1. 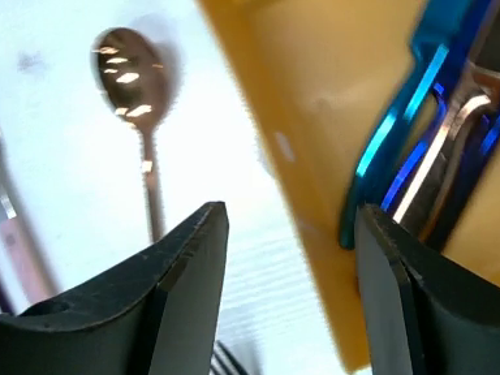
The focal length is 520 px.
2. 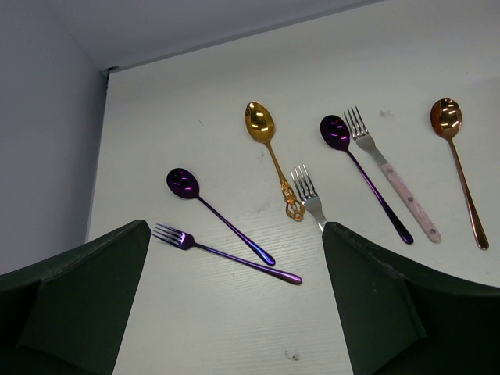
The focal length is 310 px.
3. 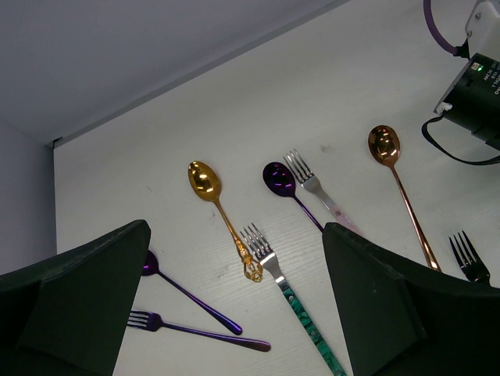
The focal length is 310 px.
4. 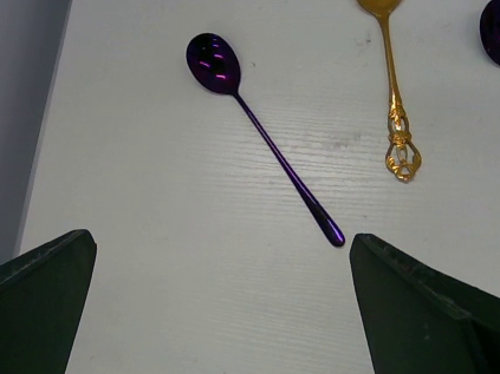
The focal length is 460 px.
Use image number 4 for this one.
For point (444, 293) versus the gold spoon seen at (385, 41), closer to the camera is point (444, 293).
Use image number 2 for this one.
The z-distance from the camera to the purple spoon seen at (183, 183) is 45.1 centimetres.
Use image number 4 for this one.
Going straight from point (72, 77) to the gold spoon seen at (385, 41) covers 28.4 centimetres.
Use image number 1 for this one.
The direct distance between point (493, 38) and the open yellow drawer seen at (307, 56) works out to 8.9 centimetres.
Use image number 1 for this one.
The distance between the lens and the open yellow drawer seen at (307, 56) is 25.6 centimetres.
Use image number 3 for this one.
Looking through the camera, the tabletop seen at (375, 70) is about 47.4 centimetres away.
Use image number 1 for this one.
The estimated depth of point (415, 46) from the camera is 23.2 centimetres.
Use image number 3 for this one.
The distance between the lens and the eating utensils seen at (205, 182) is 45.7 centimetres.
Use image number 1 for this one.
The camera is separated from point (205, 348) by 12.6 centimetres.
